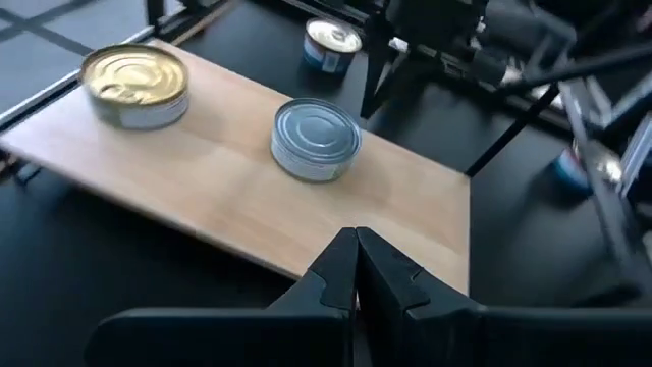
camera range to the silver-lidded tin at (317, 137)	31.7 centimetres
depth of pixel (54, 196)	28.7 centimetres
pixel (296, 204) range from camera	29.6 centimetres
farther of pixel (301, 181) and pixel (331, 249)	Pixel (301, 181)
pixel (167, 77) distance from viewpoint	30.1 centimetres
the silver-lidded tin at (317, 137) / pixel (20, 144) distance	23.9 centimetres
